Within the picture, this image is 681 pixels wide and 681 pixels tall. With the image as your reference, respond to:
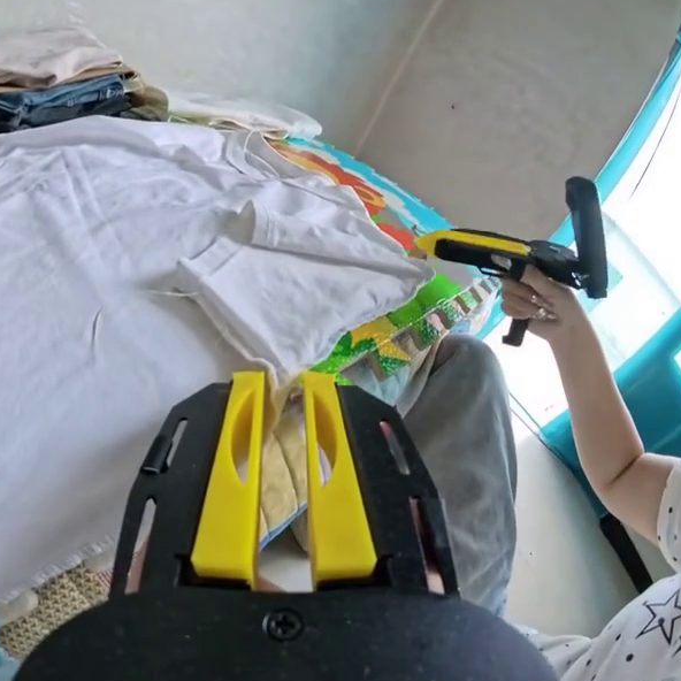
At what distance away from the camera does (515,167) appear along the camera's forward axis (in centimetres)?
155.4

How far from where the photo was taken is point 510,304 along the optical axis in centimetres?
34.9

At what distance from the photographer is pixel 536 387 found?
223.6cm

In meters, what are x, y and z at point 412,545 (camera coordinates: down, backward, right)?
(0.045, -0.062, 0.017)

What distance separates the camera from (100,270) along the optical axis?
8.93 inches

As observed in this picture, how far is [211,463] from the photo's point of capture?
76 millimetres

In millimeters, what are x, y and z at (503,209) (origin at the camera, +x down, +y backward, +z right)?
(-758, -1699, 956)

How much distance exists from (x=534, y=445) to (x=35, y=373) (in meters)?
2.721

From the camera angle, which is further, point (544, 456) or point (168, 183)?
point (544, 456)

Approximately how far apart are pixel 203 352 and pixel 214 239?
0.153 meters

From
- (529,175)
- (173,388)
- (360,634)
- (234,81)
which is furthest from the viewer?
(529,175)

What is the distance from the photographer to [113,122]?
0.360 m

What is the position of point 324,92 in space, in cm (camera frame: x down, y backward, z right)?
(-130.1, -142.9, -3.9)

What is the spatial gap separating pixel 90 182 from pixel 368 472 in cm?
45.4

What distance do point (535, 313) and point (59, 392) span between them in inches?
17.44

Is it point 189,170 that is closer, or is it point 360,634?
point 360,634

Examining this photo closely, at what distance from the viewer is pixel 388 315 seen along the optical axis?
1.267 ft

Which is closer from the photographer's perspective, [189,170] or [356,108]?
[189,170]

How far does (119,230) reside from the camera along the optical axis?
270 mm

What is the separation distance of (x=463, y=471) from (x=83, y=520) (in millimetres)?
427

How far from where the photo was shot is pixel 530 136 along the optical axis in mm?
1432

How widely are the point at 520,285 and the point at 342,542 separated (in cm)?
35.5

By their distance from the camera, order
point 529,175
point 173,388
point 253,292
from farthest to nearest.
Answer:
point 529,175, point 253,292, point 173,388
